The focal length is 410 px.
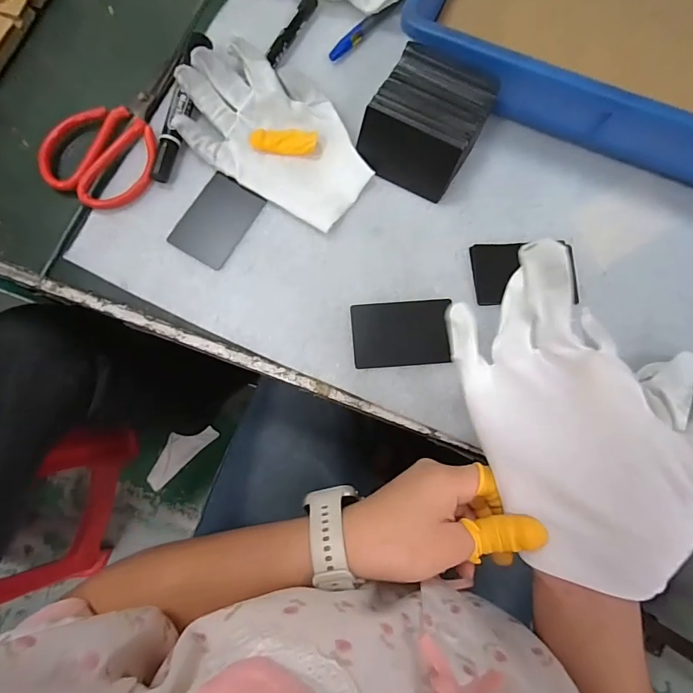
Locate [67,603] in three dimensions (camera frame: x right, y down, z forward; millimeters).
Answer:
(-164, 151, 252)

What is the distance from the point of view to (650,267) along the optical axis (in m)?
0.35

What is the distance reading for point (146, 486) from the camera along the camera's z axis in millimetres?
1007

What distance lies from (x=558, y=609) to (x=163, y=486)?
971 millimetres

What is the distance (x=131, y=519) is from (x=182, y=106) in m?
0.96

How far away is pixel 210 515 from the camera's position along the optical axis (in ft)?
1.55

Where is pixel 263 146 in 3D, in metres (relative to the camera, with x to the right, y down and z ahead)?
(-0.070, -0.169, 0.345)

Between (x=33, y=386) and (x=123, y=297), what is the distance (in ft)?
0.66

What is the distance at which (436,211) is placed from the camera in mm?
360

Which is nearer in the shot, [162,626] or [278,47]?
[162,626]

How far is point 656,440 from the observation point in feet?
0.71

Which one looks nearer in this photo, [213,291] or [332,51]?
[213,291]

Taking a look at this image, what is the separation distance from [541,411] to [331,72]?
0.35 metres

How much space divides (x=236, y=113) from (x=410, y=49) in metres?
0.16

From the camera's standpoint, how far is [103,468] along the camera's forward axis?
2.960ft

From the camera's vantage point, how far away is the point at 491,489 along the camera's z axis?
10.28 inches

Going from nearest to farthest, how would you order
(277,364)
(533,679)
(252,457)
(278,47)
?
(533,679)
(277,364)
(278,47)
(252,457)

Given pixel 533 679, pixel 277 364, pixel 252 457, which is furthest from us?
pixel 252 457

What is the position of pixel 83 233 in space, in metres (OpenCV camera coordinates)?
(-0.220, -0.095, 0.346)

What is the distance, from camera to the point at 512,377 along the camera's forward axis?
0.812ft

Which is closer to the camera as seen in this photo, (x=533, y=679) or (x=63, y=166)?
(x=533, y=679)

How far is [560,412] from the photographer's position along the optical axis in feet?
0.77

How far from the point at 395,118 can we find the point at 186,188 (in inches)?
7.33
